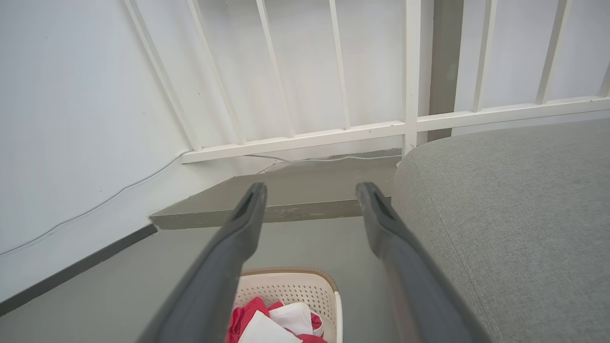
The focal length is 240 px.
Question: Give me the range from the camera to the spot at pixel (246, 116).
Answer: around 40.7 in

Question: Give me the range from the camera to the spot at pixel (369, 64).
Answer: around 35.6 in

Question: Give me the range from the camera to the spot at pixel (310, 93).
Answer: around 39.0 in

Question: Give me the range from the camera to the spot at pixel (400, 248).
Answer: around 2.9 in

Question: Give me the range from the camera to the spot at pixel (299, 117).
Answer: around 41.2 in

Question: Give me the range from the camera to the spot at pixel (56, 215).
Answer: around 29.2 in

